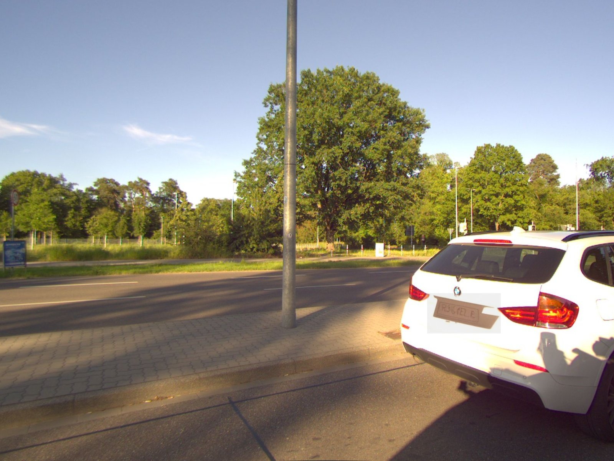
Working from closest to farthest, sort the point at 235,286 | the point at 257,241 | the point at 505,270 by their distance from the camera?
the point at 505,270 < the point at 235,286 < the point at 257,241

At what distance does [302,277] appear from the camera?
501 inches

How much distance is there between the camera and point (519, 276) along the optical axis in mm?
2577

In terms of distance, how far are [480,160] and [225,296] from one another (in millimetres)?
78405

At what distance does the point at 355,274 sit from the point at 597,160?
87968 millimetres

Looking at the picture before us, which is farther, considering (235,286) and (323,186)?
(323,186)

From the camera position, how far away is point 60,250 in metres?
21.8

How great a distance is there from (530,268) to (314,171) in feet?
130

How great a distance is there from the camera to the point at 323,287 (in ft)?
33.8

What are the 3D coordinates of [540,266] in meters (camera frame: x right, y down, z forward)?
(1.66, 0.25, 2.60)

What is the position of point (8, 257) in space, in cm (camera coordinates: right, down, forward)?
(-1052, 93, 1396)

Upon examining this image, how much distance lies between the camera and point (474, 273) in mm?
2800

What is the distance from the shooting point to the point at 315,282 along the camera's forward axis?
11.6 meters

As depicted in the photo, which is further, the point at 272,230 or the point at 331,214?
the point at 331,214

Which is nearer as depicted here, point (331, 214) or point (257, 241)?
point (257, 241)

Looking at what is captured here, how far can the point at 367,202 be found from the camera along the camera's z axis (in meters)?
41.9

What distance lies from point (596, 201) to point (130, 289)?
86.3 metres

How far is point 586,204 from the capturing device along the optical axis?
7527 cm

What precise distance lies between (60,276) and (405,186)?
30415 mm

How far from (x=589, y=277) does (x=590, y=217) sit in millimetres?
81474

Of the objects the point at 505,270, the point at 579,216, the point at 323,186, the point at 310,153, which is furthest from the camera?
the point at 579,216

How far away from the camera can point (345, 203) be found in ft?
153

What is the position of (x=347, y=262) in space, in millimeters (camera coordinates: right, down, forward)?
(2202, 1685, 20322)
